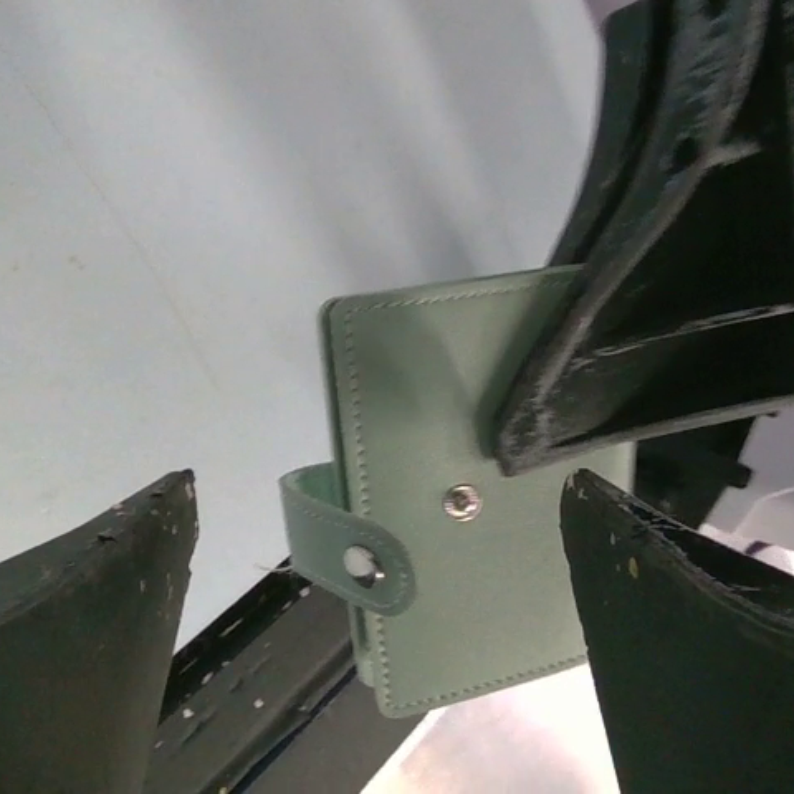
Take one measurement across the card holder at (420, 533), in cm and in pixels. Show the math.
Real span ≈ 9.0 cm
Edge pixels: (286, 520), (630, 468)
Apparent span = √((630 - 286)² + (520 - 468)²) = 348 px
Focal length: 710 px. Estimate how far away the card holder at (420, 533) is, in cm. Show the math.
Depth = focal length × real span / apparent span = 710 × 9.0 / 348 = 18.4 cm
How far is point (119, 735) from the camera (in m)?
0.105
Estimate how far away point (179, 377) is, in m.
0.356
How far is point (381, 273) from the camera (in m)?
0.432
